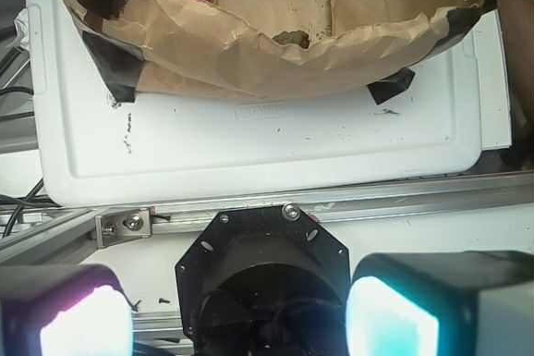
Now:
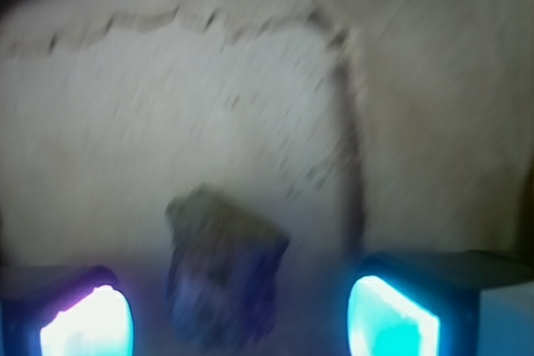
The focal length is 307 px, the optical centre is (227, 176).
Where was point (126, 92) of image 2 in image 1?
[262, 2]
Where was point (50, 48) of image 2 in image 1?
out of view
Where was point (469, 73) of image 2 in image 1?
[371, 5]
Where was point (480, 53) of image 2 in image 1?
out of view
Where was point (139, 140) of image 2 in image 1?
[265, 17]
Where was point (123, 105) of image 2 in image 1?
[261, 6]
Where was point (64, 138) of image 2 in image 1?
[241, 14]
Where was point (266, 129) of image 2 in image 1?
[304, 18]
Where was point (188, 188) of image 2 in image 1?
[279, 33]
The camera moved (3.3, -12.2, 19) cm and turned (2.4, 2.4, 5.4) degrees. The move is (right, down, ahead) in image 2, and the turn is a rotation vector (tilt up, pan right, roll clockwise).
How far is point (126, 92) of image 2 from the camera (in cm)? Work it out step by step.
Same point in image 1: (262, 2)
Lens distortion: small
Corrected for the turn = (262, 2) rotated by (-2.4, -2.4, -5.4) degrees = (233, 17)
Shift in x = 233 - 126 = 107 px
Pixels from centre = 233 - 227 = 6 px
Depth = (focal length × move right - pixels from centre × move ahead) / shift = (307 × 3.3 - 6 × 19) / 107 = (1013.1 - 114) / 107 = 899.1 / 107 = 8.4 cm
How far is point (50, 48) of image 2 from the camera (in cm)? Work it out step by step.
Same point in image 1: out of view, so can't triangulate
Estimated depth ≈ 8.2 cm
